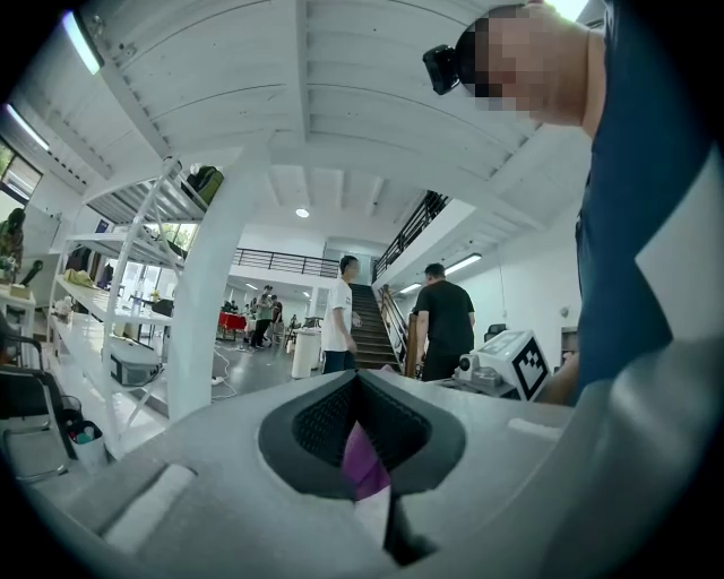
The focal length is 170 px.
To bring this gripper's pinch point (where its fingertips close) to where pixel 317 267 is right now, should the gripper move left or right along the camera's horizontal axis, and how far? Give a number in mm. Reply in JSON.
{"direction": "left", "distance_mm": 1667}

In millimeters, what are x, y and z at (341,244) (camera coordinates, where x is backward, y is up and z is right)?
(-7049, 1775, -781)

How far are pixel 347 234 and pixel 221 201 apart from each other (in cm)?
605.3

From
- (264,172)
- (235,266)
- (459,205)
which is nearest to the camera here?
(264,172)

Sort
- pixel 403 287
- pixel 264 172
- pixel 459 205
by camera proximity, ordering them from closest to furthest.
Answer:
1. pixel 264 172
2. pixel 459 205
3. pixel 403 287

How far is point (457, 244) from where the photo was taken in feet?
9.356

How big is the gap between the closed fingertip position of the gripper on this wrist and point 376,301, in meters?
5.524

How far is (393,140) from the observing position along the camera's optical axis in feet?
4.268

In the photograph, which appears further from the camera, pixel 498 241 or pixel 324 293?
pixel 324 293

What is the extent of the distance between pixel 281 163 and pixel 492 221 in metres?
2.848

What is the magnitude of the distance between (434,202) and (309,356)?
3.577 metres

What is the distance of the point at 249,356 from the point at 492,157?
15.711 feet

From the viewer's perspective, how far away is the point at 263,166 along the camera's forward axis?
4.061 feet

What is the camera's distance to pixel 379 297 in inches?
224.72

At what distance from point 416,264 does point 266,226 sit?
6.188 meters

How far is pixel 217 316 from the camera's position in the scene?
1.019 meters

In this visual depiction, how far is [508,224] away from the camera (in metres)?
2.060

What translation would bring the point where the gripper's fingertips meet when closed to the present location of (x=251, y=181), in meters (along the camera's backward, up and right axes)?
(-1.041, 0.931, -0.903)

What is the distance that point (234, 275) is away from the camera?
5968mm

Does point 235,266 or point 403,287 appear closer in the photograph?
point 403,287

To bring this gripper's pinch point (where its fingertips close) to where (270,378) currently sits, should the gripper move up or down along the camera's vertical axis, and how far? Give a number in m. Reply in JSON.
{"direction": "down", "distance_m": 1.267}

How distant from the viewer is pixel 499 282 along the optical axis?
2.526 m

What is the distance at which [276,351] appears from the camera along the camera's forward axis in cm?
395.5

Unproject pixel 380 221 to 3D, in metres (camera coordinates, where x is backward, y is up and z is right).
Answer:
(-7.092, 2.854, 0.907)

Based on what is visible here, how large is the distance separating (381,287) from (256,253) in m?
5.150

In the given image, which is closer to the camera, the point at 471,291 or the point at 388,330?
the point at 471,291

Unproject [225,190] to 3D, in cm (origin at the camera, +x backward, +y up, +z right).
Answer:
(-100.3, 73.5, -101.8)
